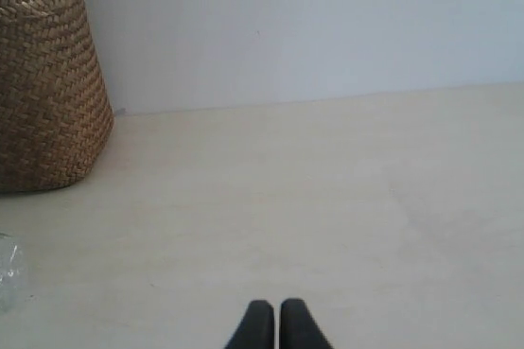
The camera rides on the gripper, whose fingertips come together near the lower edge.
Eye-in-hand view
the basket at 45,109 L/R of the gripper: Left.
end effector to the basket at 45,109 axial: 0.375 metres.
